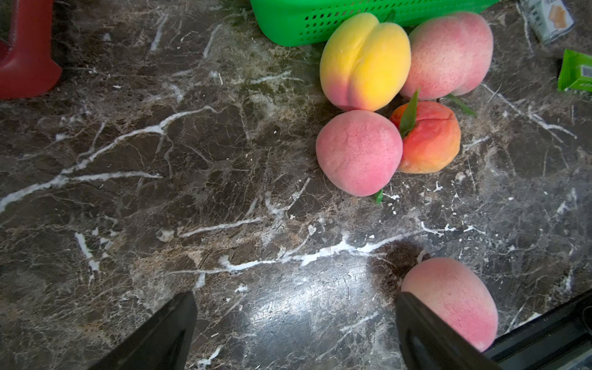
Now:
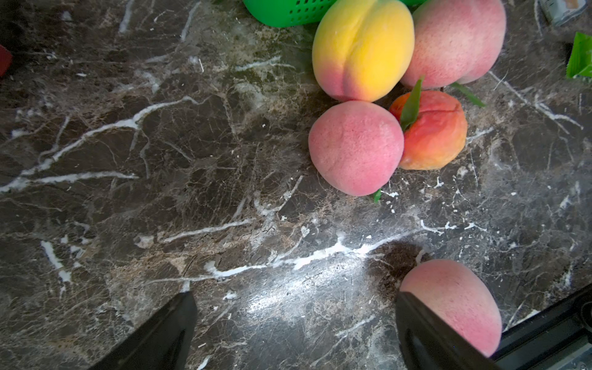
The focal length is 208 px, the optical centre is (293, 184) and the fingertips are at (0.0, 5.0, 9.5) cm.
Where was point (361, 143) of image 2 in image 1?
[363, 146]
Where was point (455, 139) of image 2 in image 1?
[450, 145]
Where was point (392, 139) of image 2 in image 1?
[392, 143]
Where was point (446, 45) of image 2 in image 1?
[439, 61]
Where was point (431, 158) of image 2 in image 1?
[428, 161]
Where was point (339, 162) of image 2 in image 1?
[344, 163]
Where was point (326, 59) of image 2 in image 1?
[332, 73]
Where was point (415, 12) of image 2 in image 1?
[411, 33]
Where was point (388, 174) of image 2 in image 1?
[389, 175]
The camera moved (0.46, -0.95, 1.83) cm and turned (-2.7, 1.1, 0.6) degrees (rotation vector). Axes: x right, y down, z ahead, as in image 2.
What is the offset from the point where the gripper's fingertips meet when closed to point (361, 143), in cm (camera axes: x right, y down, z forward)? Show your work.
Match in image 1: (363, 146)
Lens distortion: small
Without the rotation = (363, 146) rotated by (2.7, -1.1, -0.6) degrees = (359, 135)
Disparity in y = 135 - 143 = -8 px, too small to triangulate
Estimated depth ≈ 15.4 cm
Right of the camera ≈ 5.0 cm
Down from the camera ≈ -2.8 cm
Offset = (right, down, depth) - fingertips = (5.0, -2.8, 15.4) - (0.0, 5.0, 9.5) = (5.0, -7.8, 5.9) cm
Between the fingers? no
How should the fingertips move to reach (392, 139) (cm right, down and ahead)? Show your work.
Match in image 1: (392, 143)
Lens distortion: small
Without the rotation = (392, 143) rotated by (2.7, -1.1, -0.6) degrees = (388, 132)
Disparity in y = 132 - 139 = -7 px, too small to triangulate
Estimated depth ≈ 15.5 cm
Right of the camera ≈ 7.4 cm
Down from the camera ≈ -3.1 cm
Offset = (right, down, depth) - fingertips = (7.4, -3.1, 15.5) - (0.0, 5.0, 9.5) = (7.4, -8.1, 6.0) cm
Between the fingers? no
